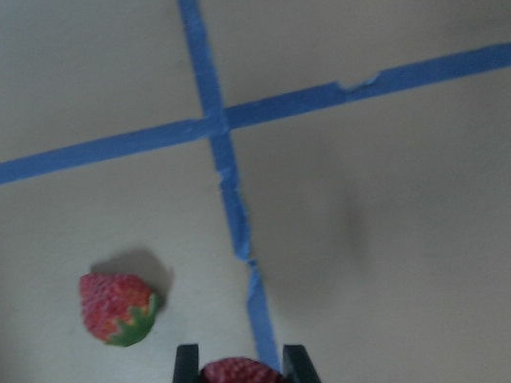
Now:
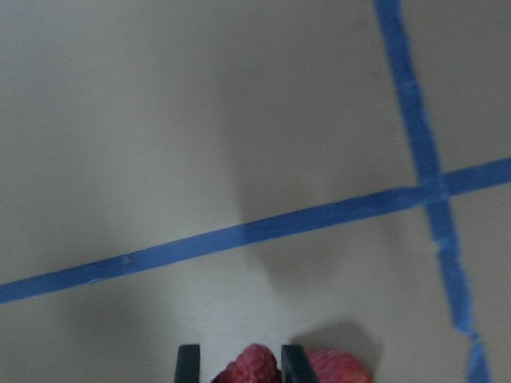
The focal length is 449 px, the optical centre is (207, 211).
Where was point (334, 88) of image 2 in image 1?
[130, 23]
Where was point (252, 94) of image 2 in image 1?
[57, 25]
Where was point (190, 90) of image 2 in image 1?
[1, 18]
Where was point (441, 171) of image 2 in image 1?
[223, 105]
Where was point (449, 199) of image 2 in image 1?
[230, 132]
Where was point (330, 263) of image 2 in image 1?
[126, 191]
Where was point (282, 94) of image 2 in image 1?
[84, 26]
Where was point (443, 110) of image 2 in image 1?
[224, 48]
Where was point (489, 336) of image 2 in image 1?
[265, 263]
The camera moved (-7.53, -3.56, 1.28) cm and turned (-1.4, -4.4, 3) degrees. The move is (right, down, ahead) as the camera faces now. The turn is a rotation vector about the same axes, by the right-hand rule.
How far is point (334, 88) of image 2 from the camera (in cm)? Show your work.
Same point in image 1: (130, 23)
Lens distortion: small
With the camera's turn undone = (130, 23) rotated by (1.4, 4.4, -3) degrees = (155, 16)
Parallax in x = 155 - 334 = -179 px
Pixels from centre = 155 - 207 = -52 px
Depth = (focal length · move right - pixels from centre · move ahead) / parallax = (449 · (-7.53) - (-52) · 1.28) / (-179) = (-3380.97 - (-66.56)) / (-179) = -3314.41 / (-179) = 18.5 cm
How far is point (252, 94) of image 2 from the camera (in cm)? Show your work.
Same point in image 1: (57, 25)
Lens distortion: small
With the camera's turn undone = (57, 25) rotated by (1.4, 4.4, -3) degrees = (84, 24)
Parallax in x = 84 - 252 = -168 px
Pixels from centre = 84 - 207 = -123 px
Depth = (focal length · move right - pixels from centre · move ahead) / parallax = (449 · (-7.53) - (-123) · 1.28) / (-168) = (-3380.97 - (-157.44)) / (-168) = -3223.53 / (-168) = 19.2 cm
